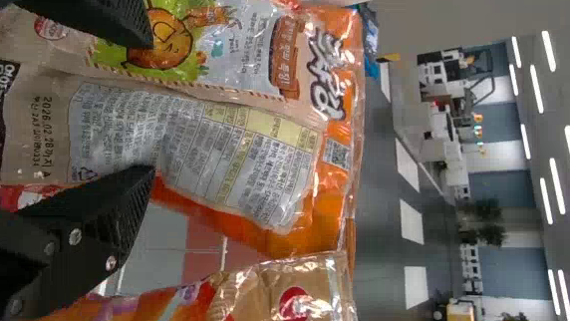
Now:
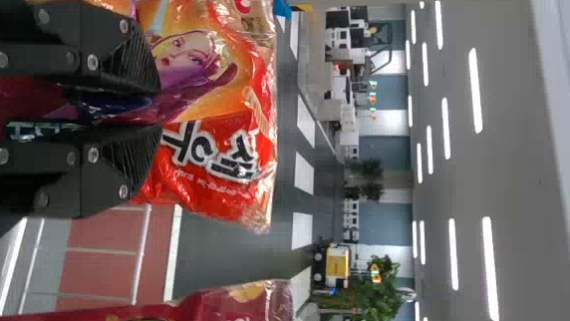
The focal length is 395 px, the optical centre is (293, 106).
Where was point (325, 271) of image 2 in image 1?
out of view
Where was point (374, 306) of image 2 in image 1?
out of view
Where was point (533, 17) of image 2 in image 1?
out of view
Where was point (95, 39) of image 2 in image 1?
on the gripper
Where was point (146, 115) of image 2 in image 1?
moved
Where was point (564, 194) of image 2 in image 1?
out of view
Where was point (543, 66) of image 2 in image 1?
out of view
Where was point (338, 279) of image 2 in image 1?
out of view
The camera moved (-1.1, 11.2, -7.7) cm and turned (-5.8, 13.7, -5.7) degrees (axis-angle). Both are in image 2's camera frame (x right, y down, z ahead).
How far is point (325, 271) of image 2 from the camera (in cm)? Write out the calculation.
Match in image 1: out of view, so can't triangulate
Estimated depth ≈ 682.0 cm
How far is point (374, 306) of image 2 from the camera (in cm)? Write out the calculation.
Match in image 1: out of view, so can't triangulate
Estimated depth ≈ 673.6 cm
